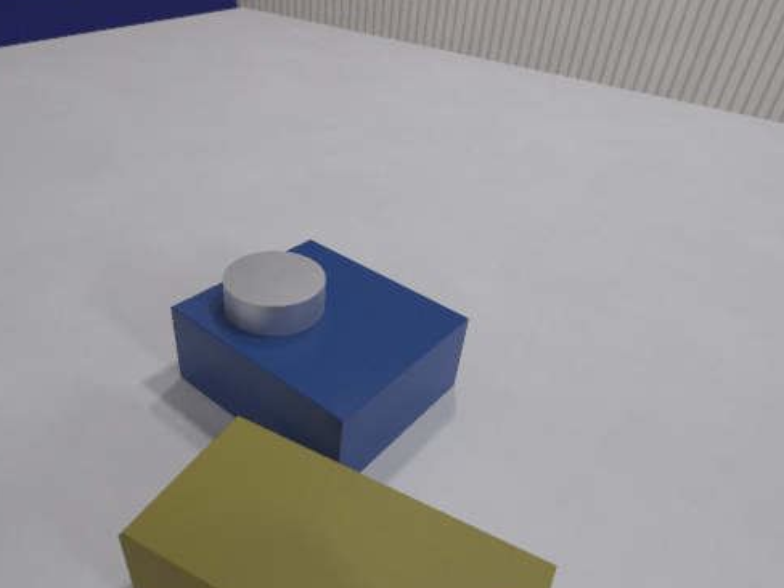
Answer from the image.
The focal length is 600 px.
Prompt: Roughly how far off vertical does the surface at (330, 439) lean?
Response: around 0 deg

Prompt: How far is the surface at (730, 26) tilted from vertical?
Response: around 0 deg

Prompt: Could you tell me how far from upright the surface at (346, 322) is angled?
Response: around 90 deg

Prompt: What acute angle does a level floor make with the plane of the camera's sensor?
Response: around 56 deg

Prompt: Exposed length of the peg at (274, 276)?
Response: around 1.4 centimeters

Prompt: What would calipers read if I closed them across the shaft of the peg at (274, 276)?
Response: around 4.0 centimeters

